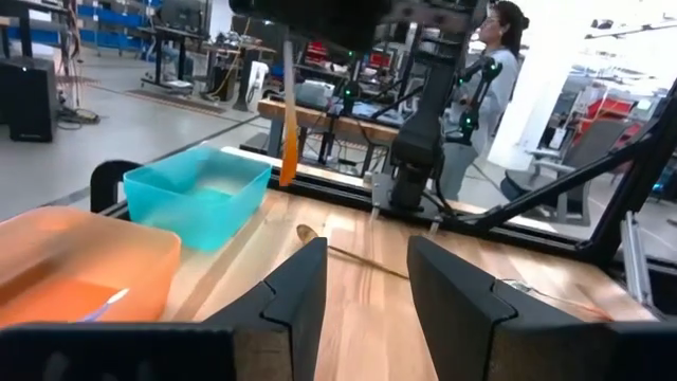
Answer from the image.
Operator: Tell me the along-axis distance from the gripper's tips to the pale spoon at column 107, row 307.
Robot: about 2.9 in
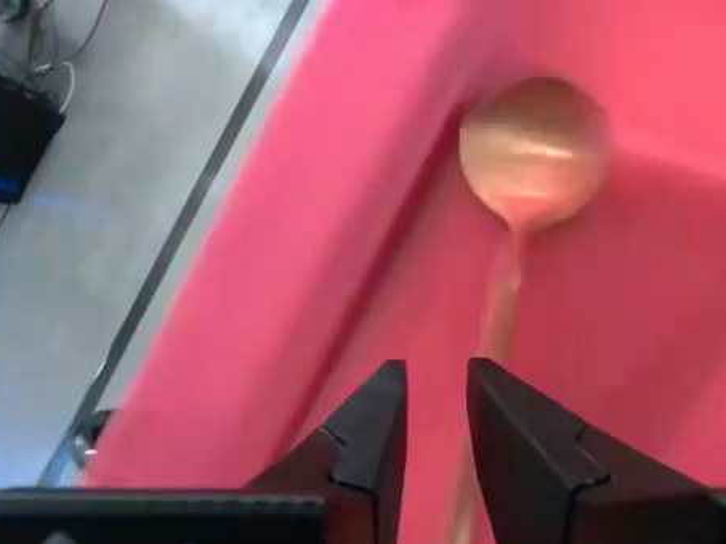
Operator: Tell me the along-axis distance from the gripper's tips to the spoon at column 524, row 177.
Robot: about 2.2 in
